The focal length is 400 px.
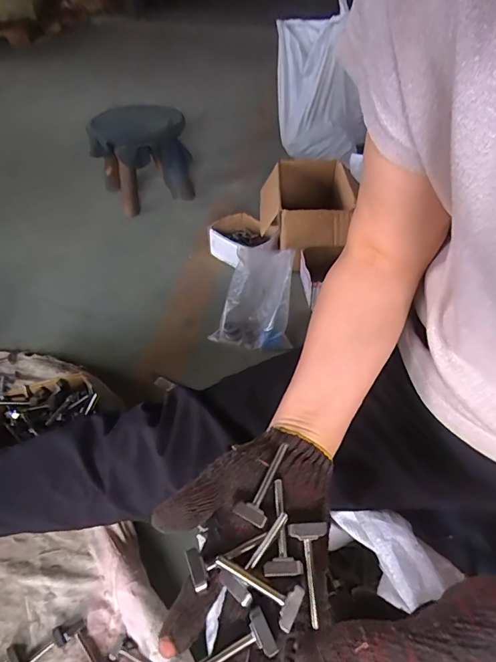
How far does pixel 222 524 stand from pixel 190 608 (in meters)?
0.05

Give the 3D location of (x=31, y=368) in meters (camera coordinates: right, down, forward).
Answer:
(-0.414, 0.072, 0.767)

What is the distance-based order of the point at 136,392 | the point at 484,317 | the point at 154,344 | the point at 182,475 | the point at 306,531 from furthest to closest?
the point at 154,344 > the point at 136,392 > the point at 182,475 > the point at 306,531 > the point at 484,317

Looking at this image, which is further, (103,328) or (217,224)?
(217,224)

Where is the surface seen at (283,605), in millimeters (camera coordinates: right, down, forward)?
(23, 176, 257)

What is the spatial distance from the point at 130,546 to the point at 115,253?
0.76 metres

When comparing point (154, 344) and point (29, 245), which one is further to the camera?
point (29, 245)

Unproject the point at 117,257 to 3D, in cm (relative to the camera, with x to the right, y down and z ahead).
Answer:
(-34.9, -19.8, 107.6)

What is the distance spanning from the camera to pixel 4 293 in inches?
37.60

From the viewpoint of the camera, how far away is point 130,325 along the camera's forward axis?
0.88m

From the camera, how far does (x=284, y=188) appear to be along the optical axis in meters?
1.03

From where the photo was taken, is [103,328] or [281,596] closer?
[281,596]

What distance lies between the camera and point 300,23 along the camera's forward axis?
4.400ft

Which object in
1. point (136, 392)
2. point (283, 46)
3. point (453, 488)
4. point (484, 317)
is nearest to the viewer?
point (484, 317)

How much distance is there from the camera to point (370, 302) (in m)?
0.33

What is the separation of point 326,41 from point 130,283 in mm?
952

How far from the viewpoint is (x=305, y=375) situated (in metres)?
0.34

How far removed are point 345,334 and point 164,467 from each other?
0.796 feet

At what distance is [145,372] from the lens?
763mm

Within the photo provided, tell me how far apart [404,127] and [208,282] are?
756 millimetres

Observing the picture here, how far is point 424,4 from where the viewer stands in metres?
0.19

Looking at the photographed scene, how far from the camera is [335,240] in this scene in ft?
2.85

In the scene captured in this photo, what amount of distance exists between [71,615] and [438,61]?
25.88 inches
